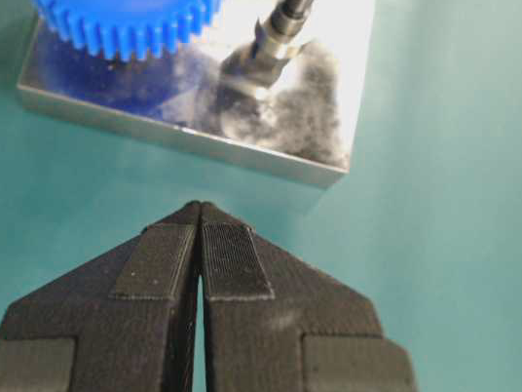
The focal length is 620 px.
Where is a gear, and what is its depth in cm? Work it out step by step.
Location: (111, 13)
Opposite edges: (40, 13), (214, 13)
Size in pixels = 214 - 40 = 174 px
Physical size ~ 6.4 cm
Depth = focal length * physical size / size in pixels = 620 * 6.4 / 174 = 22.8 cm
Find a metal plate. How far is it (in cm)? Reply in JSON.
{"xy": [295, 135], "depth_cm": 27.4}
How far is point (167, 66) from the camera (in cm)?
27.3
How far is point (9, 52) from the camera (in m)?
0.28
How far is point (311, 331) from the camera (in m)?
0.08
